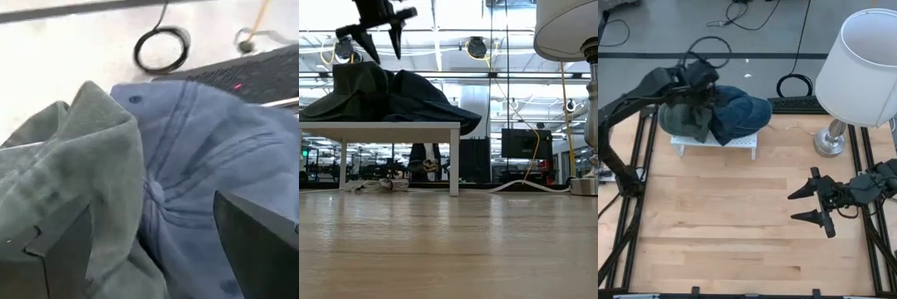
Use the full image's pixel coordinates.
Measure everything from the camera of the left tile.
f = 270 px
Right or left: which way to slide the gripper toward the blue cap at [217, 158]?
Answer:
Right.
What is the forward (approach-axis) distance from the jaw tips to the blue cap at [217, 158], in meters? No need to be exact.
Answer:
Around 0.07 m.
